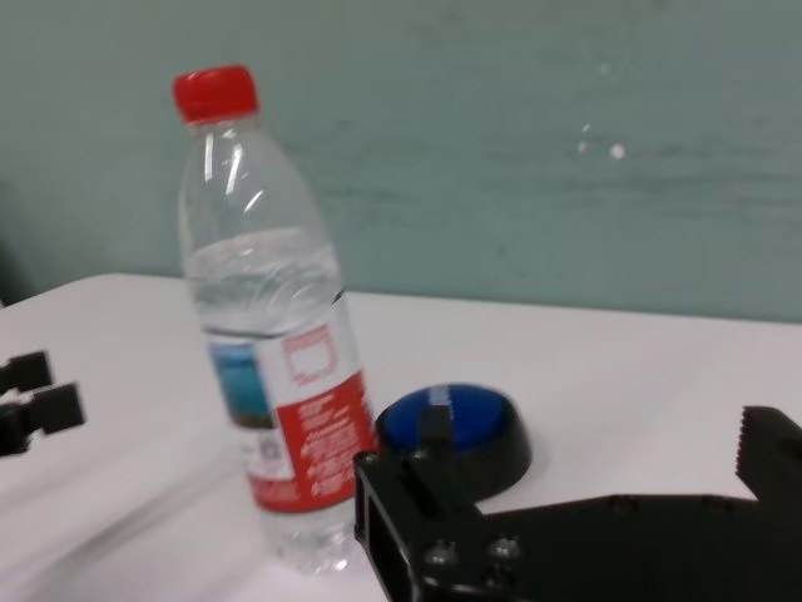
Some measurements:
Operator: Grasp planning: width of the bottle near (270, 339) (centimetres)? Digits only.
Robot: 6.0
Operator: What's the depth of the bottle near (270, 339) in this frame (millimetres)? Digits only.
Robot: 311
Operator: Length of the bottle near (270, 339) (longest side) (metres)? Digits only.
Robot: 0.224
